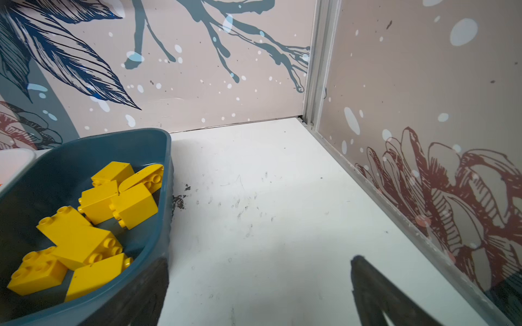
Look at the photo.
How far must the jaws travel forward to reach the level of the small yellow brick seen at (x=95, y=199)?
0.123 m
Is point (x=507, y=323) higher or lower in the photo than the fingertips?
lower
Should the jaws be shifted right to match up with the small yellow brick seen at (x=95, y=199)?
no
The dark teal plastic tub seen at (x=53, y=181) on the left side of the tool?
yes
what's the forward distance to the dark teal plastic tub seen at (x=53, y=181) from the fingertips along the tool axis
0.150 m
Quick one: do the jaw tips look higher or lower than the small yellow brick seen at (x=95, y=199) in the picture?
lower
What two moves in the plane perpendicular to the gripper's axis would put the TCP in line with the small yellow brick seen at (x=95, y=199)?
0.204 m to the left, then 0.056 m down
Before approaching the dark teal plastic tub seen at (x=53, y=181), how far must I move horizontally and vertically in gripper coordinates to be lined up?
0.277 m to the left, then 0.048 m down
